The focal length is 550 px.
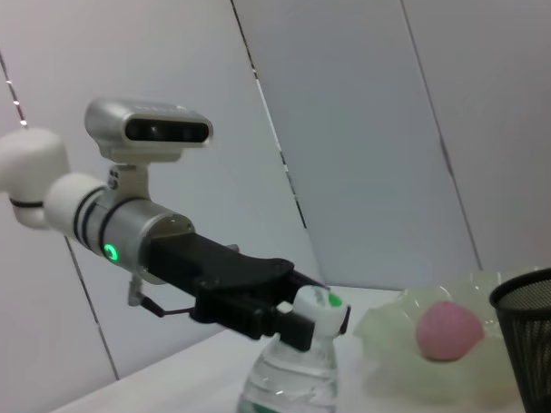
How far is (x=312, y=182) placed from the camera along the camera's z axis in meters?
0.967

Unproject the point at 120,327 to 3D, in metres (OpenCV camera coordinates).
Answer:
(-0.249, 0.194, 0.892)

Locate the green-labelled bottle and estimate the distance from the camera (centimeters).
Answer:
(290,385), 42.3 centimeters

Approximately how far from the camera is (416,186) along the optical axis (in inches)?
29.40

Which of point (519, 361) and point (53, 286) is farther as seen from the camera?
point (53, 286)

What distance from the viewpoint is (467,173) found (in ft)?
2.180

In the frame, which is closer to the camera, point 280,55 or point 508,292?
point 508,292

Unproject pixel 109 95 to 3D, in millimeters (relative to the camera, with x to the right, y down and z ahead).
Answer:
(-268, -179, 902)

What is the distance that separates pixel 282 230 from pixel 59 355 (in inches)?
16.74

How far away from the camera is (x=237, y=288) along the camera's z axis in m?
0.410

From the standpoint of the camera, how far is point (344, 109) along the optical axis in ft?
2.710

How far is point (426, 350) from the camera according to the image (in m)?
0.567

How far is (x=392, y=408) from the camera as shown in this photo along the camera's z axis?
506mm

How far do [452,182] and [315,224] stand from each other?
1.174ft

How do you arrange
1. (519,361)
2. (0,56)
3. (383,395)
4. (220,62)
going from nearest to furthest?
(519,361) < (383,395) < (0,56) < (220,62)

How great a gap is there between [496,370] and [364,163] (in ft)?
1.355

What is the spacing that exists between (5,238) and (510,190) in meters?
0.699

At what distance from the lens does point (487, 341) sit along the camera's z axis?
0.470 meters
